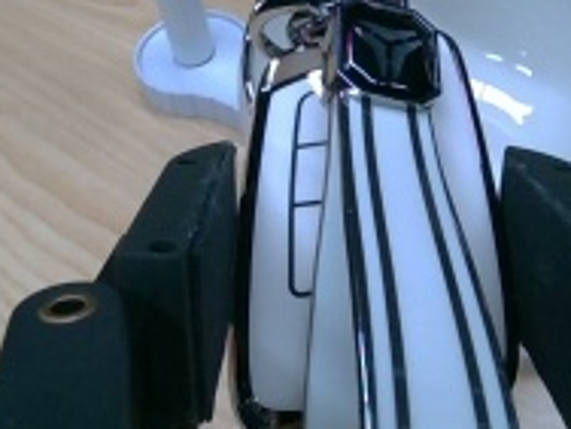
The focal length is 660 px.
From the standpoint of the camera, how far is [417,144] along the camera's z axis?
9.1cm

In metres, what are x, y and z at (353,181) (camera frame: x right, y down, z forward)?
(0.009, -0.004, 0.086)

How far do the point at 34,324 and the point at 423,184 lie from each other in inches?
1.94

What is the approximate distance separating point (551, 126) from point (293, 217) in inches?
6.49

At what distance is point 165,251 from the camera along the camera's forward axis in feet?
0.257

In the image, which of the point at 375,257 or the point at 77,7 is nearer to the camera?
the point at 375,257

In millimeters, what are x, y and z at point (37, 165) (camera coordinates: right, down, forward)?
(-113, -23, 308)

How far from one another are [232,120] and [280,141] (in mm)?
196

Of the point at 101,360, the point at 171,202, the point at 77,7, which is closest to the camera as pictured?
the point at 101,360

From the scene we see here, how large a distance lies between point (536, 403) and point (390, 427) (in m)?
0.178

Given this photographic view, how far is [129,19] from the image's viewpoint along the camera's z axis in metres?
0.356

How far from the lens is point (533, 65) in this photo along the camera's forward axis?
0.237 meters

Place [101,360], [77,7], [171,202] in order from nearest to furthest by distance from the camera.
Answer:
[101,360] < [171,202] < [77,7]

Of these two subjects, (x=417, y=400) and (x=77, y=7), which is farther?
(x=77, y=7)

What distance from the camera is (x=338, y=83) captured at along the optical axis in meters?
0.099

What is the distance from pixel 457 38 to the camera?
0.811 ft

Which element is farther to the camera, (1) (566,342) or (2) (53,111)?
(2) (53,111)

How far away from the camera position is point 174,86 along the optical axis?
1.000 ft

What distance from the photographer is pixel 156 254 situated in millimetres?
76

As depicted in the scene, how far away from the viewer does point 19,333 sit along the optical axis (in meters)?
0.067

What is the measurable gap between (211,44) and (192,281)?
0.816 ft

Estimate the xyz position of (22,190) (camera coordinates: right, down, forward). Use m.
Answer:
(-0.117, -0.011, 0.301)

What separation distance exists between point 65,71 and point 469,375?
315mm
